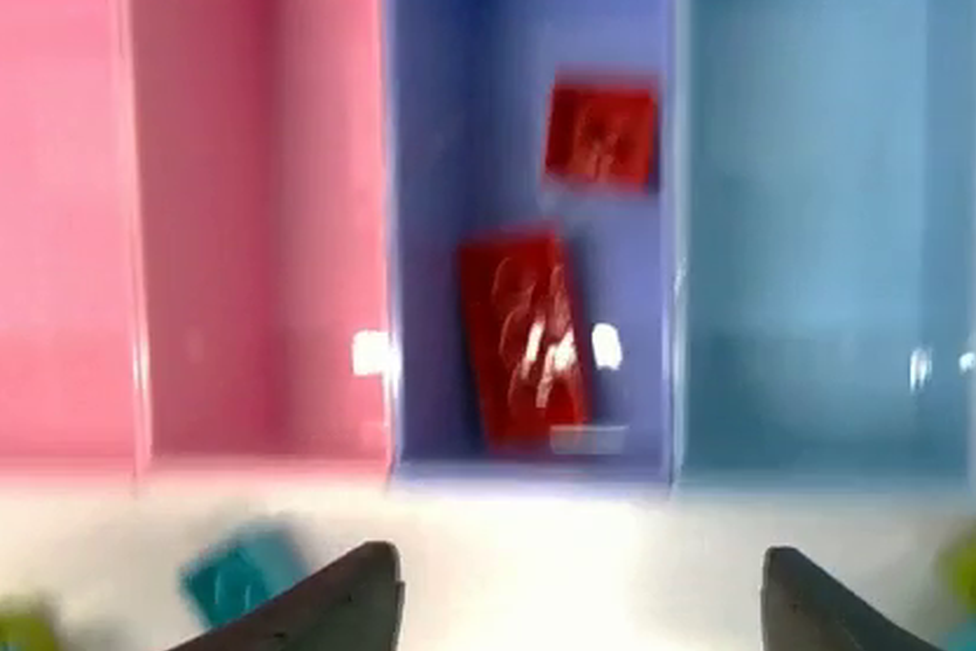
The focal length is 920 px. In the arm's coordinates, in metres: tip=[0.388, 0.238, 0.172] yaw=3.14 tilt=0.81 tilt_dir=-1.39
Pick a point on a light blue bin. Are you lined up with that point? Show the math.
Light blue bin: pixel (834, 55)
Spot straight below the gripper: (651, 500)
Gap right in the picture ~ 0.045 m
Gap up in the picture ~ 0.129 m
Picture right, in the arm's axes = (cos(yaw), sin(yaw)) = (cos(3.14), sin(3.14)) = (-1.000, 0.002)
Picture up, in the arm's axes = (-sin(yaw), cos(yaw)) = (-0.002, -1.000)
Move = gap right * picture right + gap up * picture up = 0.045 * (-1.000, 0.002) + 0.129 * (-0.002, -1.000) = (-0.045, -0.129) m
New position = tip + move = (0.388, 0.238) + (-0.045, -0.129) = (0.343, 0.109) m
Length of the move = sqrt((-0.045)**2 + (-0.129)**2) = 0.137 m
Lined up (within 0.02 m)? 0.137 >= 0.02, so no
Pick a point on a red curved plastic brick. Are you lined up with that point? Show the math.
Red curved plastic brick: pixel (516, 277)
Spot straight below the gripper: (651, 500)
Gap right in the picture ~ -0.049 m
Gap up in the picture ~ 0.061 m
Picture right, in the arm's axes = (cos(yaw), sin(yaw)) = (cos(3.14), sin(3.14)) = (-1.000, 0.002)
Picture up, in the arm's axes = (-sin(yaw), cos(yaw)) = (-0.002, -1.000)
Move = gap right * picture right + gap up * picture up = -0.049 * (-1.000, 0.002) + 0.061 * (-0.002, -1.000) = (0.049, -0.061) m
New position = tip + move = (0.388, 0.238) + (0.049, -0.061) = (0.437, 0.177) m
Length of the move = sqrt(0.049**2 + (-0.061)**2) = 0.078 m
Lined up (within 0.02 m)? 0.078 >= 0.02, so no
